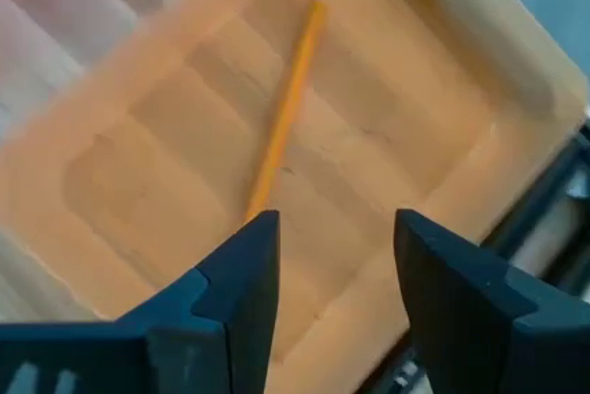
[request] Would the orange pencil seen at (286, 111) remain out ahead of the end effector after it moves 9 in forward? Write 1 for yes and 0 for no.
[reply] 0
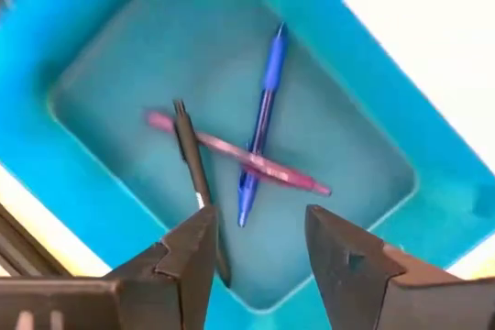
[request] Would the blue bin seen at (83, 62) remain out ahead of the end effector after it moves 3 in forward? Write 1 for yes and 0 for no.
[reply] 1
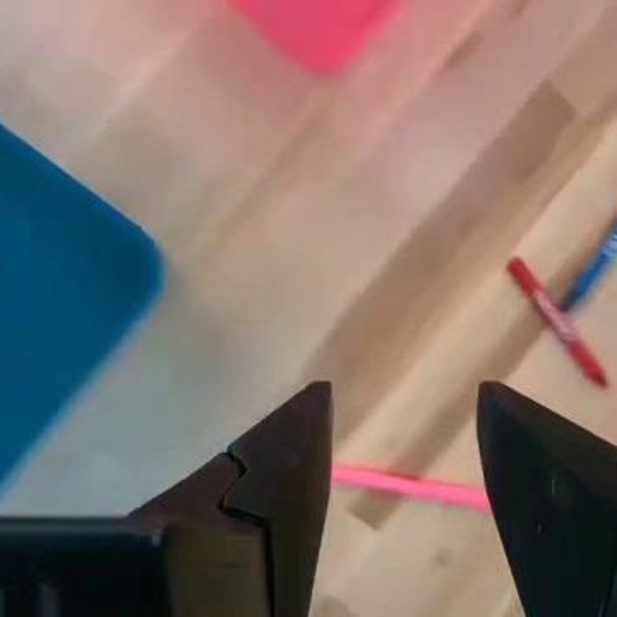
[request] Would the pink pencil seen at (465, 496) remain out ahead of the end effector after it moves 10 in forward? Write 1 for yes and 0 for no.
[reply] 0
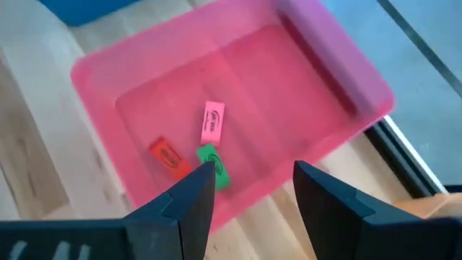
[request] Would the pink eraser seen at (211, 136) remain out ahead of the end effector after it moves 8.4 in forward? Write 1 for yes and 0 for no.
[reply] 0
